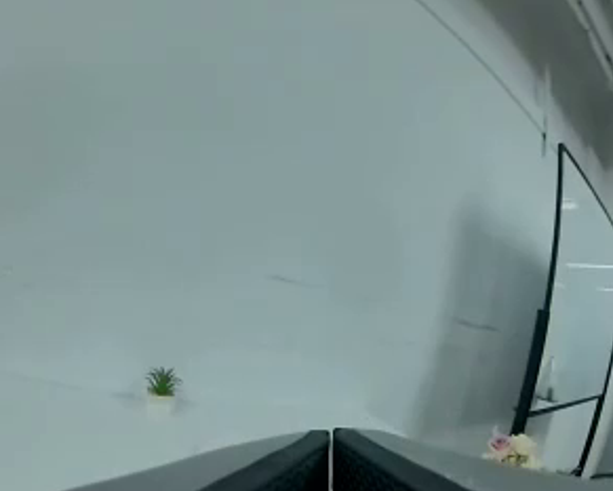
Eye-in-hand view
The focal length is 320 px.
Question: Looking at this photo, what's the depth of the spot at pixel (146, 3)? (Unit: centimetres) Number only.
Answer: 61

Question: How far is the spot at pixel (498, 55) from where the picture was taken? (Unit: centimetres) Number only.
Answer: 129

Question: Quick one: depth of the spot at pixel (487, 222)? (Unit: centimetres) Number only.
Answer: 114

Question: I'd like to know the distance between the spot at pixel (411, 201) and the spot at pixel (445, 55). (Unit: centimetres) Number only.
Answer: 64

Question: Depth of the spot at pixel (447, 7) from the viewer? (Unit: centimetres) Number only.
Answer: 111

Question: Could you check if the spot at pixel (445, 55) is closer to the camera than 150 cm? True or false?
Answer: true

